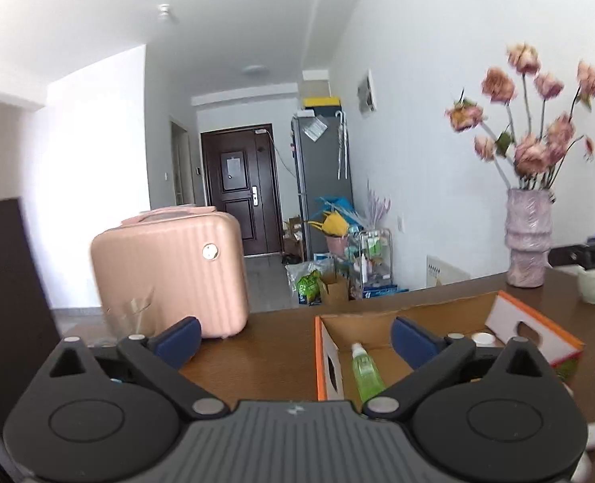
- Tell me the distance between the spot at (319, 76) and the spot at (88, 289). Use cm.
- 374 cm.
- Estimate how far from the lens the spot at (109, 109) is. Use cm.
- 231 cm.
- What depth does the camera see the spot at (88, 289) at? Use cm.
- 254 cm.
- Please determine whether the spot at (394, 260) is closer to the camera than the spot at (218, 314). Yes or no?
- No.
- how far is the spot at (100, 275) from the spot at (218, 314) in real life
Use cm.
- 25 cm.
- What's the z-distance of the spot at (62, 252) from the camera? Use cm.
- 245 cm.
- From where the camera stands, is the spot at (100, 275) or the spot at (319, 76) closer?
- The spot at (100, 275).
- need distance the spot at (109, 109) to the spot at (394, 260)
Use cm.
- 295 cm.
